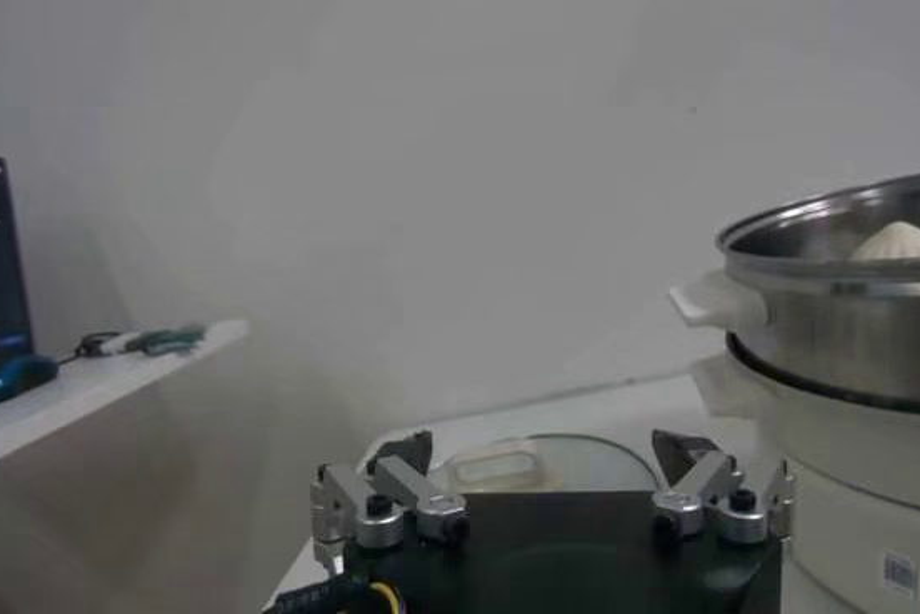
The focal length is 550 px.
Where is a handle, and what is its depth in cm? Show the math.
Pixel: (719, 304)
Edge pixels: (672, 301), (764, 301)
Apparent size = 764 − 672 = 92 px
Physical size ≈ 5.7 cm
Distance from the camera = focal length × physical size / apparent size = 550 × 5.7 / 92 = 34.1 cm
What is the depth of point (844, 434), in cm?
28.3
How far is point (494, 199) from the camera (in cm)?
68.6
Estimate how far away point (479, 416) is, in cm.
73.8
